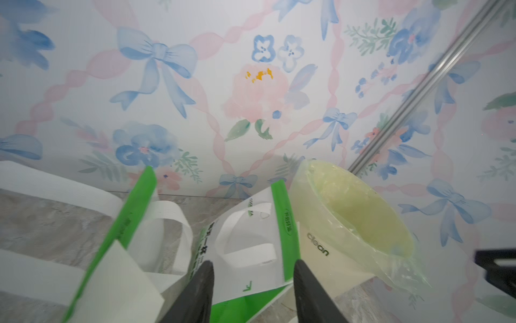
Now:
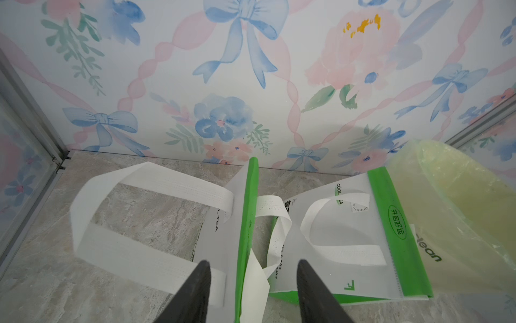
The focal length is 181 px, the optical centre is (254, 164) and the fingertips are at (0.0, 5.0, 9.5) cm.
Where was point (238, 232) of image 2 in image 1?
[110, 228]
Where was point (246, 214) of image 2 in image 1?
[123, 213]
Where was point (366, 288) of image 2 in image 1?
[260, 284]
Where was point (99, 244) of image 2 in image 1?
out of view
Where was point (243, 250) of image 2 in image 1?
[106, 242]
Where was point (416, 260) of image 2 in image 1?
[296, 249]
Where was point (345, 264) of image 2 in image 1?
[246, 267]
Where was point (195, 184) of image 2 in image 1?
[71, 187]
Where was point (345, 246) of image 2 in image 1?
[245, 249]
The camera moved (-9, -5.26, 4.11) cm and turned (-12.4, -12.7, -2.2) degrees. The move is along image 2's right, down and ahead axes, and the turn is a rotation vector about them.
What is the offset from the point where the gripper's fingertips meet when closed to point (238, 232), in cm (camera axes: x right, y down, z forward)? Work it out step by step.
Match in image 1: (110, 228)
Lens distortion: small
Corrected for the turn = (110, 228) rotated by (12.4, 12.7, 2.2) degrees = (170, 177)
Shift in x = 170 - 238 = -68 px
Pixels from centre = 170 - 254 = -84 px
Depth = (focal length * move right - pixels from centre * move ahead) / shift = (181 * (-9) - (-84) * 4.11) / (-68) = (-1629 - (-345.24)) / (-68) = -1283.76 / (-68) = 18.9 cm
Right of the camera: about -1.6 cm
Down from the camera: about 6.6 cm
Offset = (right, down, depth) - fingertips = (-1.6, 6.6, 18.9) - (0.0, 5.0, 9.5) = (-1.6, 1.6, 9.4) cm
Between the fingers? no
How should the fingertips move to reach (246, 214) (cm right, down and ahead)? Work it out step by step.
Match in image 1: (123, 213)
Lens distortion: small
Corrected for the turn = (123, 213) rotated by (12.4, 12.7, 2.2) degrees = (178, 166)
Shift in x = 178 - 246 = -68 px
Pixels from centre = 178 - 254 = -76 px
Depth = (focal length * move right - pixels from centre * move ahead) / shift = (181 * (-9) - (-76) * 4.11) / (-68) = (-1629 - (-312.36)) / (-68) = -1316.64 / (-68) = 19.4 cm
Right of the camera: about -0.8 cm
Down from the camera: about 5.0 cm
Offset = (right, down, depth) - fingertips = (-0.8, 5.0, 19.4) - (0.0, 5.0, 9.5) = (-0.8, 0.0, 9.9) cm
Between the fingers? no
